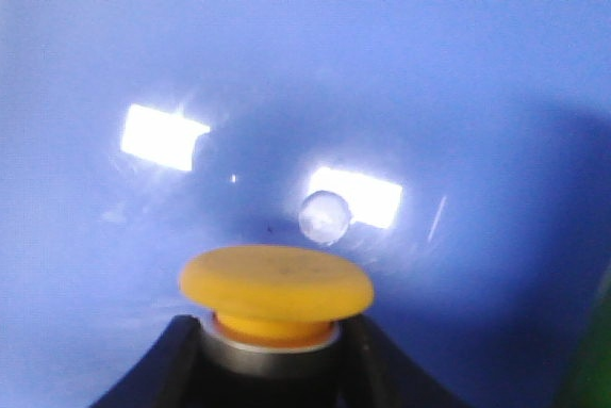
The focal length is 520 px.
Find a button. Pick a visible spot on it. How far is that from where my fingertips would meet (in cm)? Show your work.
Where the fingertips would meet: at (269, 383), depth ≈ 11.6 cm
Button: at (276, 293), depth ≈ 9.8 cm
Forward = object depth − fingertip depth = 9.8 − 11.6 = -1.8 cm
Right of the fingertips ≈ 0.1 cm
Down from the fingertips ≈ -2.2 cm
Total distance = √(forward² + right² + down²) = √((-1.8)² + 0.1² + (-2.2)²) = 2.8 cm
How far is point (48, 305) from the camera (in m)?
0.157
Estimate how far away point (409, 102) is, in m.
0.144
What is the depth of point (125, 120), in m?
0.147
